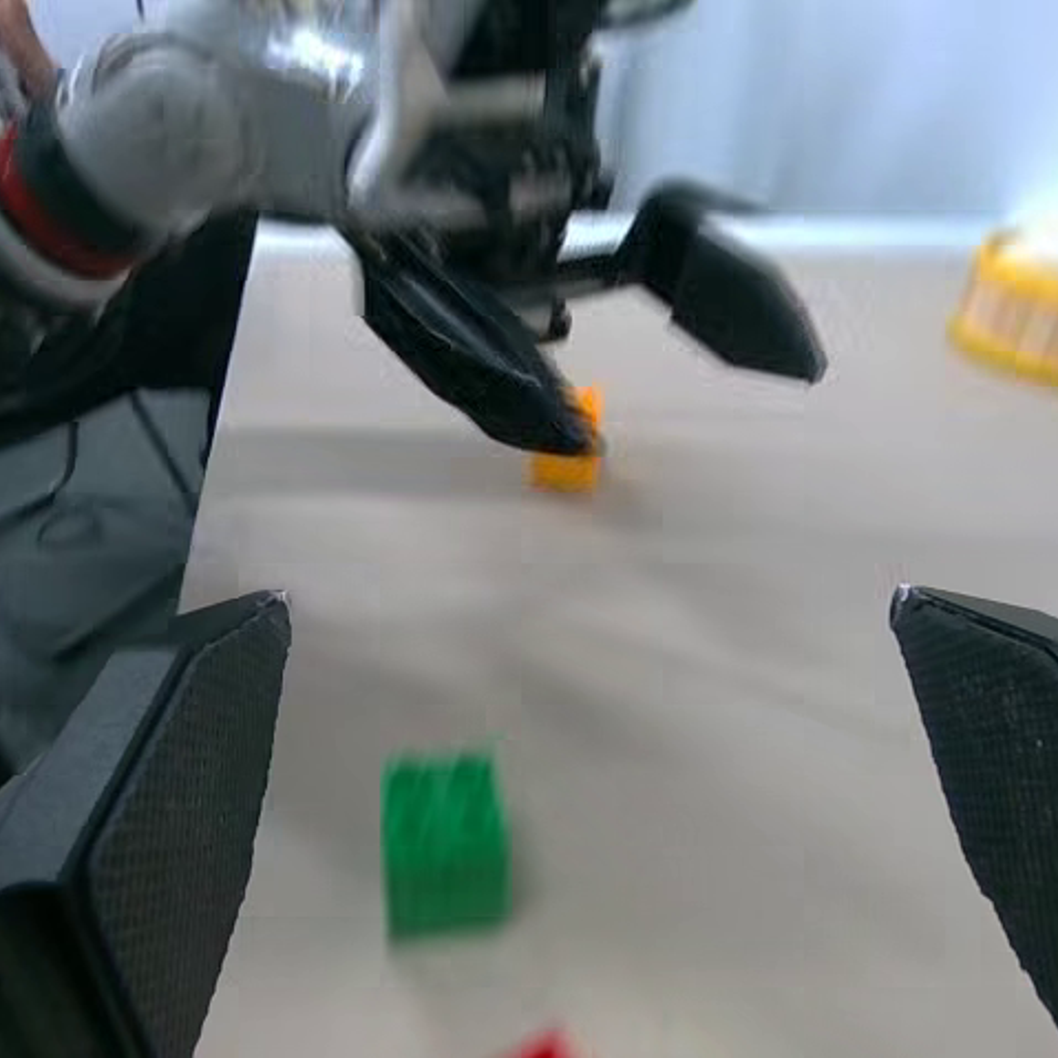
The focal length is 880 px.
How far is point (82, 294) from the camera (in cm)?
31.5
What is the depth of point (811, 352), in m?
0.23
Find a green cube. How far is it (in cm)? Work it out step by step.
Location: (445, 824)
Edge pixels: (440, 759), (450, 931)
Size in the image = √((450 − 440)² + (931 − 759)²) = 172 px
Physical size ≈ 4.2 cm
Depth = focal length × physical size ÷ size in the image = 880 × 4.2 ÷ 172 = 21.5 cm
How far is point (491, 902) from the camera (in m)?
0.21
